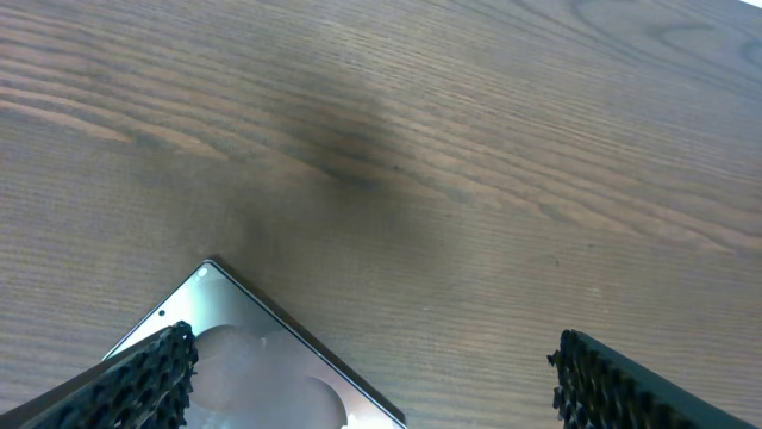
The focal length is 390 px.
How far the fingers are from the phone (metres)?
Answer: 0.158 metres
